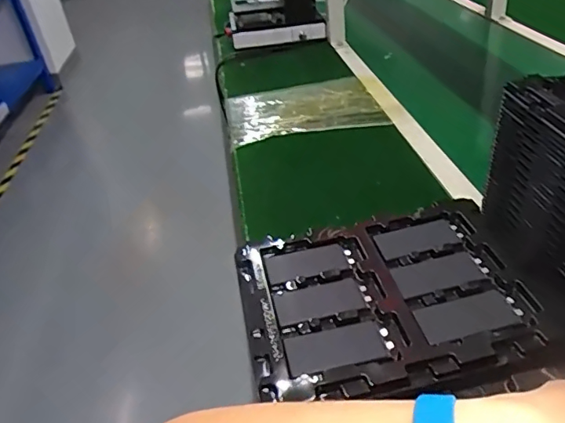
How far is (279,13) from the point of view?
51.65 inches

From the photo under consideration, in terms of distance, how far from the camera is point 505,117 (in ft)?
1.807

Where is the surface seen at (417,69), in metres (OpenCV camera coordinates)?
(0.332, -0.351, 1.242)

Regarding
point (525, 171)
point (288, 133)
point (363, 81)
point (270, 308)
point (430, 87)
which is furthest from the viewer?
point (430, 87)

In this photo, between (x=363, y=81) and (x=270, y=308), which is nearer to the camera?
(x=270, y=308)

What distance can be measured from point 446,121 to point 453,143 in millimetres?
56

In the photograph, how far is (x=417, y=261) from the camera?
509 mm

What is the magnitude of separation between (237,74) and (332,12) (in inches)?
11.22

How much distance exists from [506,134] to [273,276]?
0.305 meters

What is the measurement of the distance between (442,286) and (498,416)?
9.55 inches

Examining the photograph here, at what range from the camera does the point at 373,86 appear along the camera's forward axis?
3.358 feet

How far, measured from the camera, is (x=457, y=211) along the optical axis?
0.552 meters

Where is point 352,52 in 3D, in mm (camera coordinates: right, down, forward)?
(174, -393, 1250)

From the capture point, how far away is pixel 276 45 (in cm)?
130.2

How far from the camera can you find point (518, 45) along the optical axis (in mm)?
1360

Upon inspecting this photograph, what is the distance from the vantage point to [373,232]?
549 mm

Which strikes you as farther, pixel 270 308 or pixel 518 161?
pixel 518 161

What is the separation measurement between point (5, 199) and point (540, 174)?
267.5cm

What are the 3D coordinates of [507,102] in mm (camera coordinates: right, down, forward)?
(242, -118, 539)

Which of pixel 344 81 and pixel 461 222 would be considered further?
pixel 344 81

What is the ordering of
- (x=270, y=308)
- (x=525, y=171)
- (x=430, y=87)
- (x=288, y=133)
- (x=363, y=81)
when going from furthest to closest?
1. (x=430, y=87)
2. (x=363, y=81)
3. (x=288, y=133)
4. (x=525, y=171)
5. (x=270, y=308)

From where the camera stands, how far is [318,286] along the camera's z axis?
499 millimetres

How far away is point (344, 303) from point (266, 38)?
3.205ft
